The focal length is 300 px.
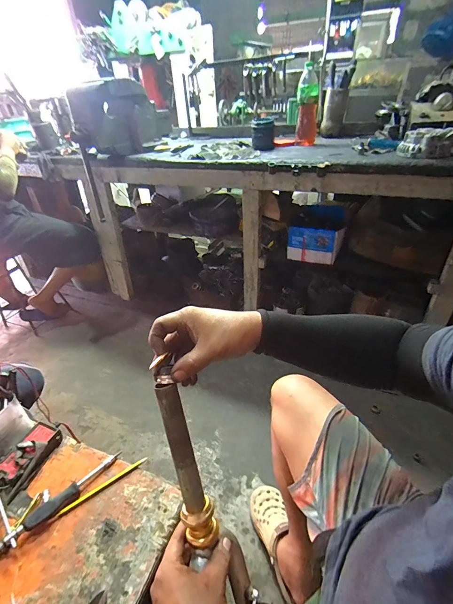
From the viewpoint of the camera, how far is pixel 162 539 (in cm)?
46.6

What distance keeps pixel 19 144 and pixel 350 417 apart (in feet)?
5.705

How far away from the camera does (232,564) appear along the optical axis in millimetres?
472

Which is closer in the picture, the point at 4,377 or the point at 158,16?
the point at 4,377

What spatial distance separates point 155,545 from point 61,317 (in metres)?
1.528

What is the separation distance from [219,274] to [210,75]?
1.233m

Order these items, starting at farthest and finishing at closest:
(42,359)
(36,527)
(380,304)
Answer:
(42,359) → (380,304) → (36,527)

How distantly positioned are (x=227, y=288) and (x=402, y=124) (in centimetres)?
97.7

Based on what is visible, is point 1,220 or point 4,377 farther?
point 1,220

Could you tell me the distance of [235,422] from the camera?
117.0 centimetres

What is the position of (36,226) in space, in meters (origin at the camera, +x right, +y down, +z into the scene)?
(-0.883, -0.353, 1.414)

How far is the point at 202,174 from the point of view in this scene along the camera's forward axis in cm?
121.8

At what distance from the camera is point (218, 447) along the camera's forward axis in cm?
107.5

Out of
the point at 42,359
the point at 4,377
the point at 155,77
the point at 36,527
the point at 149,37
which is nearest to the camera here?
the point at 36,527

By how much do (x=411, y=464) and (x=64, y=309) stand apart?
175.5cm

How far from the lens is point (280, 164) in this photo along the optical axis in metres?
1.042

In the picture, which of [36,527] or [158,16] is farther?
[158,16]

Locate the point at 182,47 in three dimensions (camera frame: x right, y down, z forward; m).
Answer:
(-0.234, -1.341, 1.597)

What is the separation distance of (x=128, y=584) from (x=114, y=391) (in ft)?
3.219

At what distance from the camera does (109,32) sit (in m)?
1.679

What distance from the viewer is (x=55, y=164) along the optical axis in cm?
147.5

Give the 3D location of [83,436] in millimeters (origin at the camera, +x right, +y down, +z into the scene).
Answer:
(-540, 508, 1146)

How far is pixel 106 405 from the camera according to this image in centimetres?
129.3
